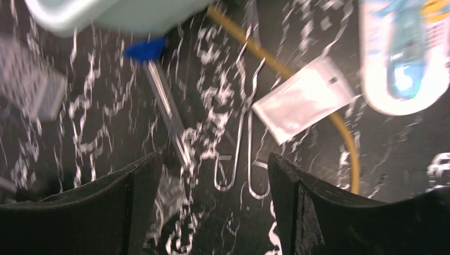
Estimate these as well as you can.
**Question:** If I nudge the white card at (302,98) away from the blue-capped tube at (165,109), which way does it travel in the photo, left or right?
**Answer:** right

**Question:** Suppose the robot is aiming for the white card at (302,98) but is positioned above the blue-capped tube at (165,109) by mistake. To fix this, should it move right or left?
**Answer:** right

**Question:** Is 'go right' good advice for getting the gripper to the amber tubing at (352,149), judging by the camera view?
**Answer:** yes

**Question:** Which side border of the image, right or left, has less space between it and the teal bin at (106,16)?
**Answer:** left

